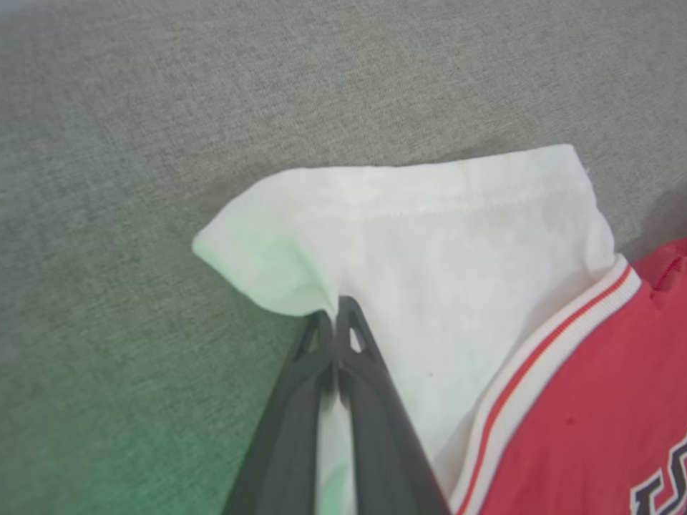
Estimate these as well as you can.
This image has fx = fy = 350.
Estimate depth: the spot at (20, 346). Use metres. about 0.097 m
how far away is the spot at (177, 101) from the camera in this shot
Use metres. about 0.111 m
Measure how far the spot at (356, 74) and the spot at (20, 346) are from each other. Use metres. about 0.142 m
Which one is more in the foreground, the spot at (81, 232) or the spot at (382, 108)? the spot at (81, 232)
